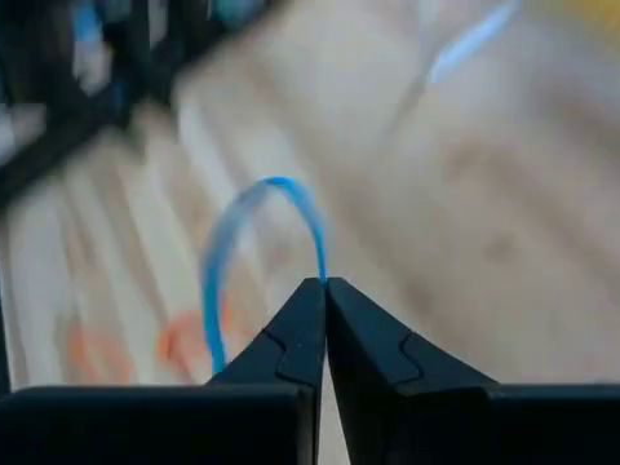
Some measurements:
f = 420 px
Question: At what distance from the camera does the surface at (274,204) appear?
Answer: 0.380 m or so.

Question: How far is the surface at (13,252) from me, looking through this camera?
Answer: The surface at (13,252) sits about 0.477 m away.

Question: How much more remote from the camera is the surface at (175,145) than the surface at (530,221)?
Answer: Something like 0.148 m.

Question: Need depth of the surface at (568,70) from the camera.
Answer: Its depth is about 0.334 m.

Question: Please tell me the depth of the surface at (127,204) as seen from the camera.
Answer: Depth: 0.443 m.

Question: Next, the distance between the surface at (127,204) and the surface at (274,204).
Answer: 0.175 m

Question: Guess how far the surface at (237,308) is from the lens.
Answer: Estimated at 0.355 m.

